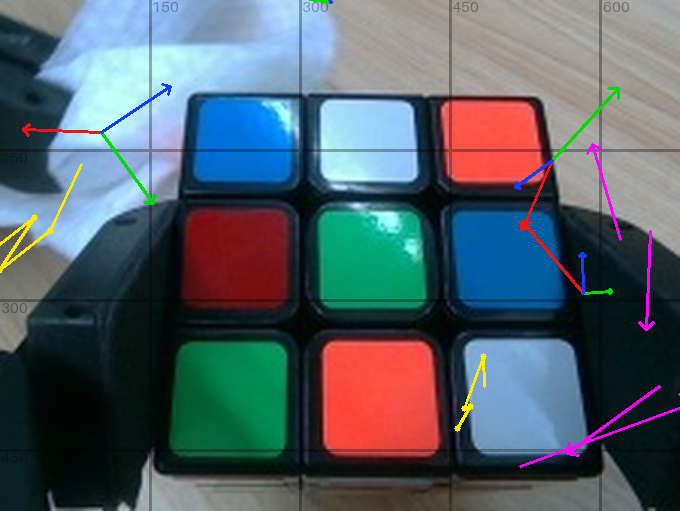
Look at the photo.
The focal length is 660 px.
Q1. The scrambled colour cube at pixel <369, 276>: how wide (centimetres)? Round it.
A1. 5 centimeters or so.

